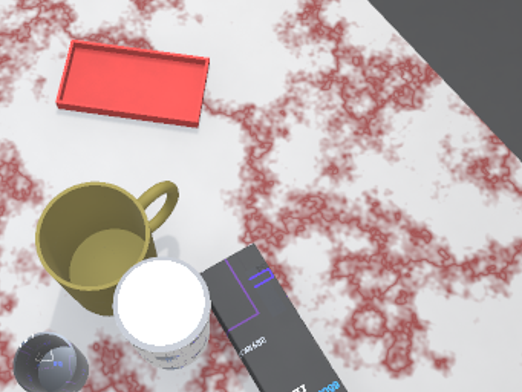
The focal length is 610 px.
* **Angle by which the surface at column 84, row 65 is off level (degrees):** 0
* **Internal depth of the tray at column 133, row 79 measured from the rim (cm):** 0.9
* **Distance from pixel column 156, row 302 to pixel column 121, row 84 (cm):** 27.1
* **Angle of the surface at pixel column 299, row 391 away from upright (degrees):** 90
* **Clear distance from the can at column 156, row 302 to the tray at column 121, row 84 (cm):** 16.2
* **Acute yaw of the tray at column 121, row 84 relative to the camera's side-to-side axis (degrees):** 7
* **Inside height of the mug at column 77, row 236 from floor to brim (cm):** 10.0
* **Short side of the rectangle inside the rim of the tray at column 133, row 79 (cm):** 6.4
